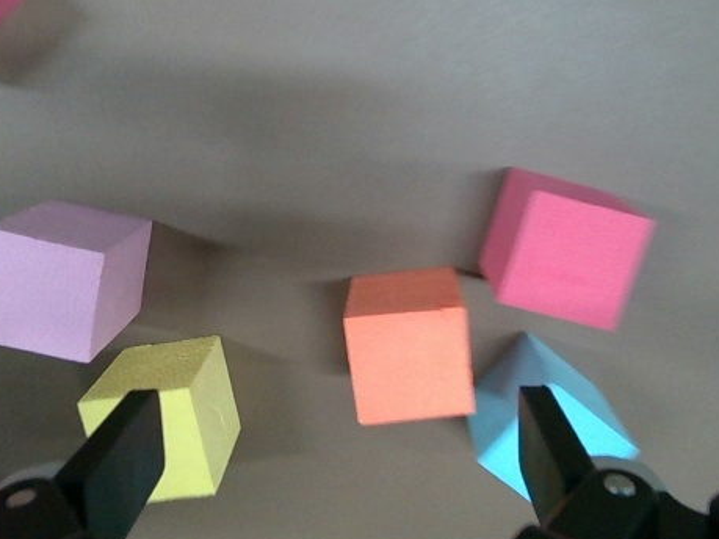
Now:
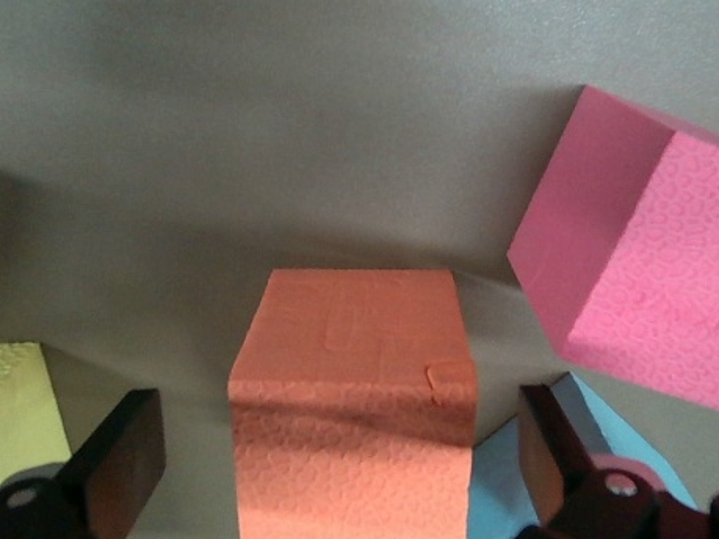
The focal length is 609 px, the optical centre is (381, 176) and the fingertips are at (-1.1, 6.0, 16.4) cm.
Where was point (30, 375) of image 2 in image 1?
[218, 352]
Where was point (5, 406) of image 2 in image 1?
[211, 366]
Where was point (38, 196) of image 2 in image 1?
[219, 250]
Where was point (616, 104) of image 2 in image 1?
[525, 175]
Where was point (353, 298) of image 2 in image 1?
[398, 283]
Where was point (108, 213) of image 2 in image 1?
[257, 257]
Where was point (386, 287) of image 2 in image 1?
[415, 277]
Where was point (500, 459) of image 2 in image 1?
[495, 377]
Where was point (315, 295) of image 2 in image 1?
[379, 284]
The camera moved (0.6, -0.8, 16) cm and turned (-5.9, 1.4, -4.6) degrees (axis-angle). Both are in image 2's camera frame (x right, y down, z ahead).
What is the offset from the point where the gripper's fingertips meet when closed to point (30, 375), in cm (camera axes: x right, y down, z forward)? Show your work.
In image 1: (218, 352)
Lens distortion: small
Without the rotation = (218, 352) rotated by (5.9, -1.4, 4.6) degrees = (195, 273)
Disparity in x = 195 - 30 = 165 px
Pixels from centre = 195 - 381 = -186 px
Depth = (focal length × move right - pixels from centre × move ahead) / disparity = (609 × 0.6 - (-186) × 16) / 165 = (365.4 - (-2976)) / 165 = 3341.4 / 165 = 20.3 cm
Right of the camera ≈ -11.9 cm
Down from the camera ≈ 6.7 cm
From the fingertips = (right, down, depth) - fingertips = (-11.9, 6.7, 20.3) - (-1.1, 6.0, 16.4) = (-10.8, 0.7, 3.9) cm
Would the fingertips close on that exact spot? no
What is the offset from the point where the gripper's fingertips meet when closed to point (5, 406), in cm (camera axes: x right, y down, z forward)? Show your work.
In image 1: (211, 366)
Lens distortion: small
Without the rotation = (211, 366) rotated by (5.9, -1.4, 4.6) degrees = (187, 286)
Disparity in x = 187 - 5 = 182 px
Pixels from centre = 187 - 381 = -194 px
Depth = (focal length × move right - pixels from centre × move ahead) / disparity = (609 × 0.6 - (-194) × 16) / 182 = (365.4 - (-3104)) / 182 = 3469.4 / 182 = 19.1 cm
Right of the camera ≈ -12.0 cm
Down from the camera ≈ 7.3 cm
From the fingertips = (right, down, depth) - fingertips = (-12.0, 7.3, 19.1) - (-1.1, 6.0, 16.4) = (-10.9, 1.3, 2.7) cm
Would the fingertips close on that exact spot? no
